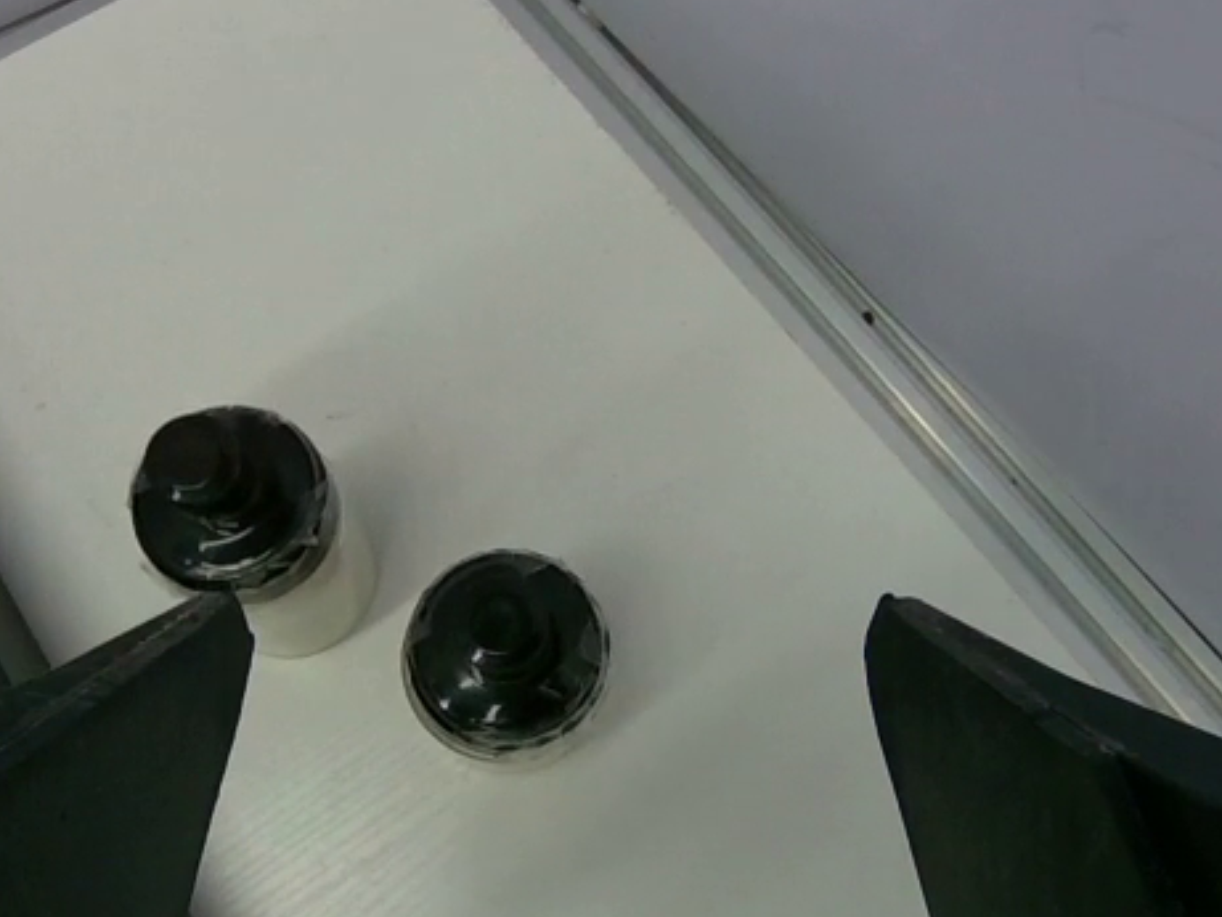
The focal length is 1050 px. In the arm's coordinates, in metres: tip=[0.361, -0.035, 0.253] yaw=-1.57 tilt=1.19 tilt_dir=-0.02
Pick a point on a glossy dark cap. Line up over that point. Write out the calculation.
Glossy dark cap: pixel (502, 661)
Where the gripper would land: (533, 723)
Error right in the picture ≈ -0.008 m
Error up in the picture ≈ 0.014 m
Picture right, in the arm's axes = (cos(yaw), sin(yaw)) = (cos(-1.57), sin(-1.57)) = (0.001, -1.000)
Picture up, in the arm's axes = (-sin(yaw), cos(yaw)) = (1.000, 0.001)
Move = error right * picture right + error up * picture up = -0.008 * (0.001, -1.000) + 0.014 * (1.000, 0.001) = (0.014, 0.008) m
Target = tip + move = (0.361, -0.035) + (0.014, 0.008) = (0.375, -0.027) m
Distance to move = sqrt(0.014^2 + 0.008^2) = 0.016 m
Lined up before moving (within 0.02 m)? 0.016 < 0.02, so yes
